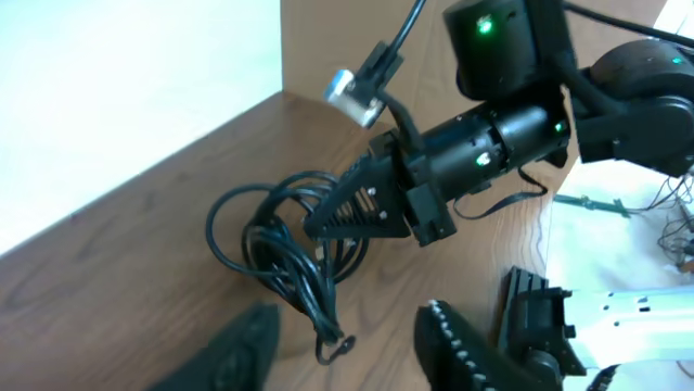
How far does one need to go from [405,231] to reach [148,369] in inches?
15.93

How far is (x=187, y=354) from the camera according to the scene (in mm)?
466

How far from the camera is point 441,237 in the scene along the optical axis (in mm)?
236

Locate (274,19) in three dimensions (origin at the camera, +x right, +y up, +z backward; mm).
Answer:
(-200, 473, -939)

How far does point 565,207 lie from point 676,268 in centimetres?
59.1

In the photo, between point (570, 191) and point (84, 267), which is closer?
point (84, 267)

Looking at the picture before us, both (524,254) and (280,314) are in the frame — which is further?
(524,254)

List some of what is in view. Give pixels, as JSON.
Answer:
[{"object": "cables", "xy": [284, 255]}]

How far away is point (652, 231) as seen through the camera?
6.699 ft

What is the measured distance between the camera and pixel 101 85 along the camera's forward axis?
600 millimetres

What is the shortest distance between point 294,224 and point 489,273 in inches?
14.16

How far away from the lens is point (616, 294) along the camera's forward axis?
13.67 inches

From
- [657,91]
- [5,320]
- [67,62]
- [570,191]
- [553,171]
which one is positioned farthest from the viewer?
[570,191]

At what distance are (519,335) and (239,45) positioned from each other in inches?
32.96

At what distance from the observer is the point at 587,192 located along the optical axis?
226.7 centimetres

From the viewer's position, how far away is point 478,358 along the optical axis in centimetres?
6.4

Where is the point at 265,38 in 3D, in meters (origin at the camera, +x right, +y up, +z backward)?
(-0.224, 0.417, -0.931)

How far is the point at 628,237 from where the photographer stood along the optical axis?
1.991 m
